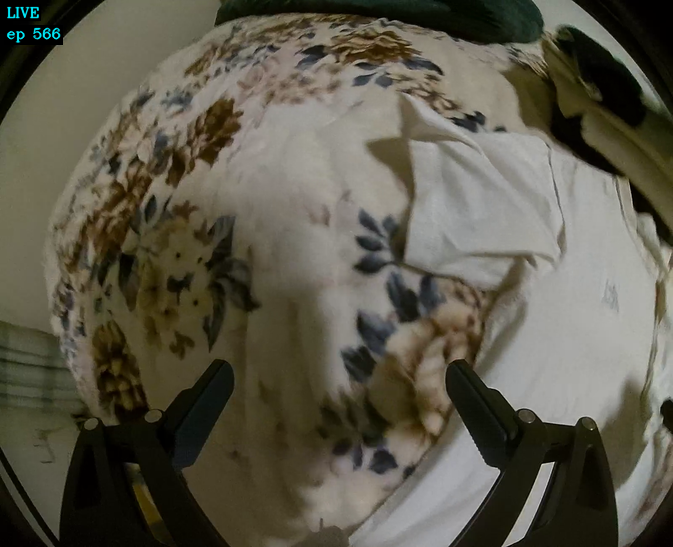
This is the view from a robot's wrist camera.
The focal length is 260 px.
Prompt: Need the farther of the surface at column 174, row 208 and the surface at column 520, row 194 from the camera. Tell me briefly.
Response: Looks like the surface at column 174, row 208.

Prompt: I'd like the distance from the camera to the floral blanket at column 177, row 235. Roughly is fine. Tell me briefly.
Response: Depth: 20 cm.

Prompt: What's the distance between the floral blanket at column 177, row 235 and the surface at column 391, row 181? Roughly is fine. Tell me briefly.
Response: Roughly 20 cm.

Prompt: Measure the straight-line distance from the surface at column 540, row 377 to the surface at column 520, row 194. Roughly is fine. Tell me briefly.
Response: About 15 cm.

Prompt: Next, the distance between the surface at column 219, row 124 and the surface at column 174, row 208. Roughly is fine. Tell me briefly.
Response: They're about 12 cm apart.

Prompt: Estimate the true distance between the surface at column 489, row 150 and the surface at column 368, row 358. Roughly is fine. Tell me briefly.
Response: Somewhere around 22 cm.

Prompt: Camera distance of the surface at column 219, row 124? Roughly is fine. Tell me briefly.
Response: Maybe 24 cm.

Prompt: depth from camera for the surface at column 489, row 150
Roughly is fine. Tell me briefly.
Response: Depth: 19 cm.

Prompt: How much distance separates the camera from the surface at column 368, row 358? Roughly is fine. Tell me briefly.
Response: It's roughly 16 cm from the lens.

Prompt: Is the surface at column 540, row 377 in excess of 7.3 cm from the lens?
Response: yes

